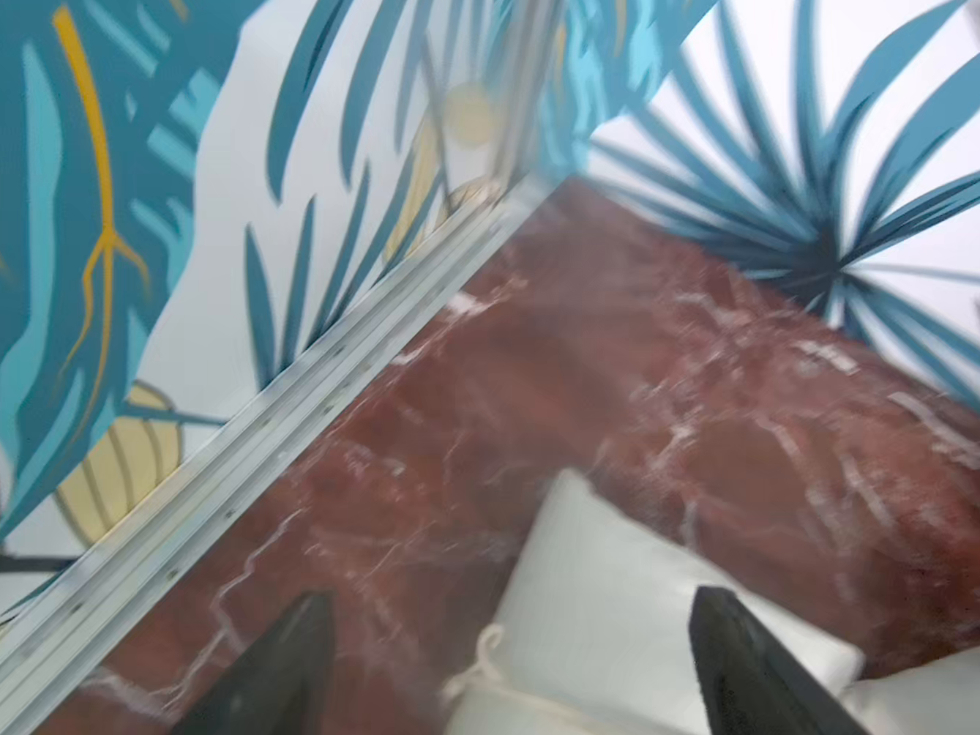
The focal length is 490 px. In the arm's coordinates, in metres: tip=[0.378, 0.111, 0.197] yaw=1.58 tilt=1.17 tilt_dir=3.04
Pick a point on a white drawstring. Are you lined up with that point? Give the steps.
White drawstring: at (484, 675)
Spot straight below the gripper: (414, 698)
Error right in the image ≈ 0.019 m
Error up in the image ≈ 0.003 m
Image right, in the arm's axes = (cos(yaw), sin(yaw)) = (cos(1.58), sin(1.58)) = (-0.009, 1.000)
Image up, in the arm's axes = (-sin(yaw), cos(yaw)) = (-1.000, -0.009)
Move = error right × image right + error up × image up = 0.019 × (-0.009, 1.000) + 0.003 × (-1.000, -0.009) = (-0.003, 0.019) m
Goal = tip + move = (0.378, 0.111) + (-0.003, 0.019) = (0.375, 0.130) m
Distance to move = √((-0.003)² + 0.019²) = 0.019 m
Lined up (within 0.02 m)? 0.019 < 0.02, so yes
